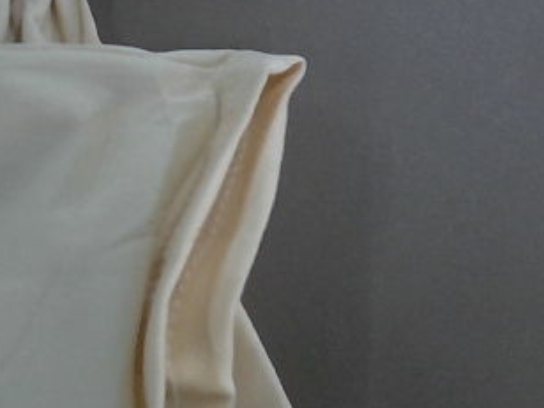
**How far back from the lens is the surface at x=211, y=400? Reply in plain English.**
About 202 mm.

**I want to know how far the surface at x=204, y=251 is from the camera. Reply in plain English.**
About 204 mm.

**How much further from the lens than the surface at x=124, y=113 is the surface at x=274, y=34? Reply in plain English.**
Around 35 mm, I think.

